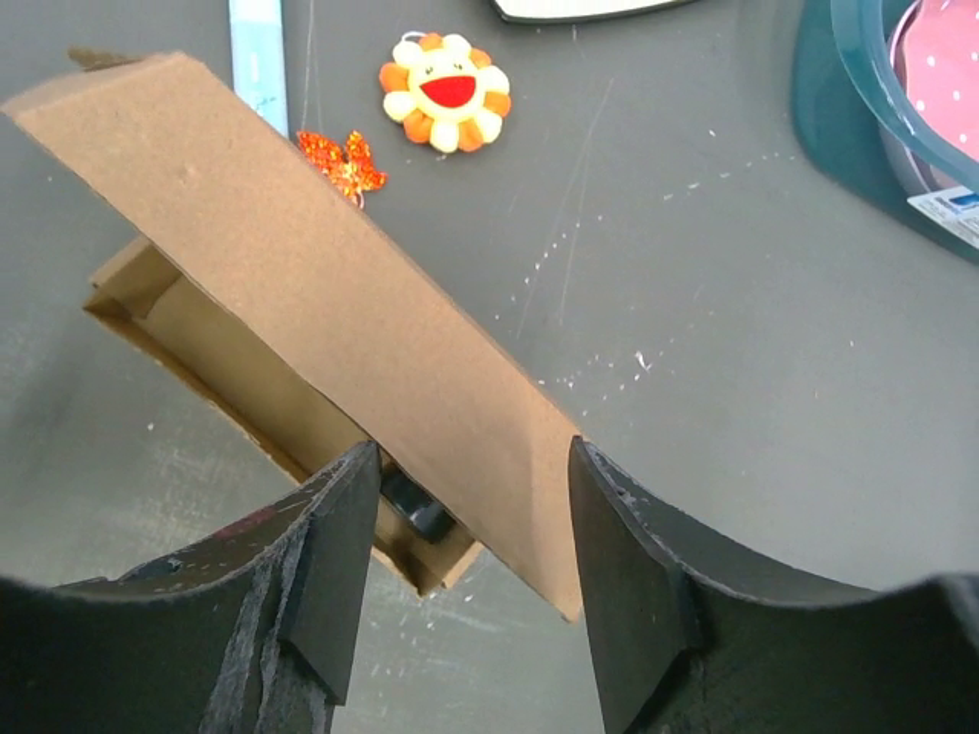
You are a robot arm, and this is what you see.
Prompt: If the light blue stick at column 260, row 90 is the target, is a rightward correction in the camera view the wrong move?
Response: yes

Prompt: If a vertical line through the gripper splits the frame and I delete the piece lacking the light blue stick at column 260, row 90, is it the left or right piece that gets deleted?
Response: right

